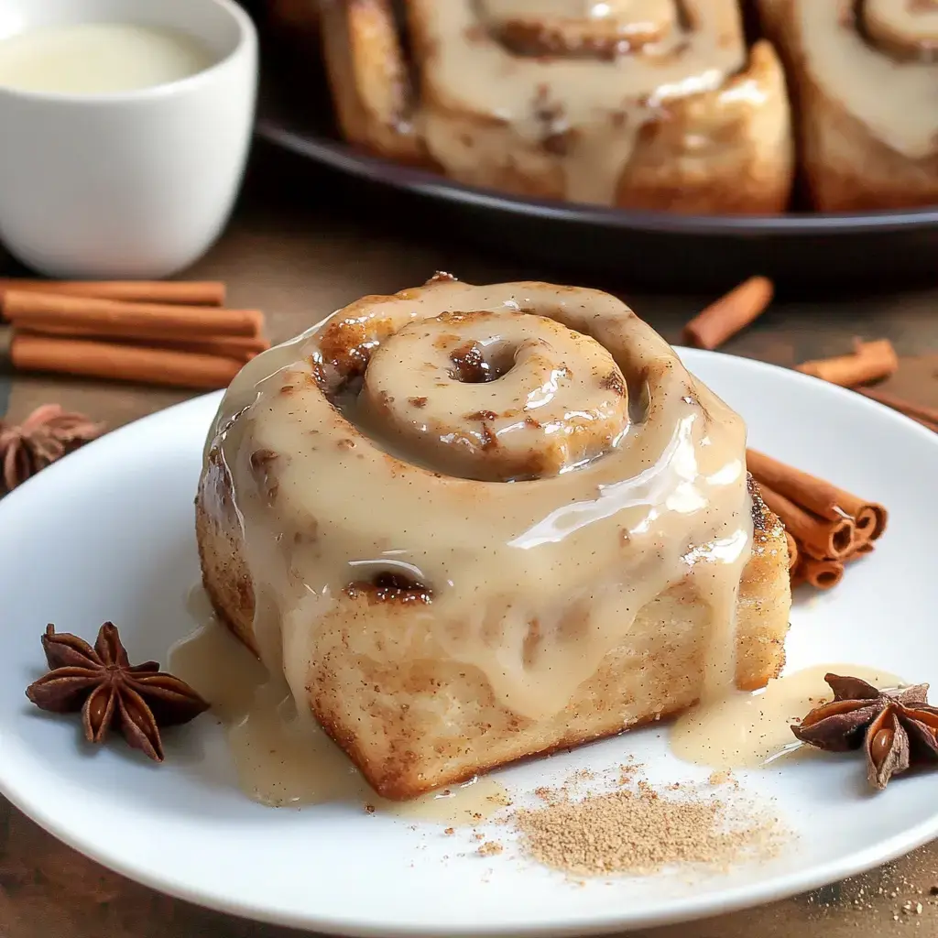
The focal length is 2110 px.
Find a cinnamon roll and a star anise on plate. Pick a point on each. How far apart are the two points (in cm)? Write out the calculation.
Cinnamon roll: pixel (486, 528), depth: about 32.7 cm
Star anise on plate: pixel (113, 690), depth: about 33.1 cm
Offset in the image plane: about 6.4 cm
Depth offset = 33.1 - 32.7 = 0.4 cm
Straight-line distance = sqrt(offset in the image plane^2 + depth offset^2) = sqrt(6.4^2 + 0.4^2) = 6.4 cm
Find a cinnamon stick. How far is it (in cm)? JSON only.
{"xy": [158, 340], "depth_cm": 49.4}
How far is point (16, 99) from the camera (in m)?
0.471
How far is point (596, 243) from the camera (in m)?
0.500
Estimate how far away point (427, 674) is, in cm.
32.9
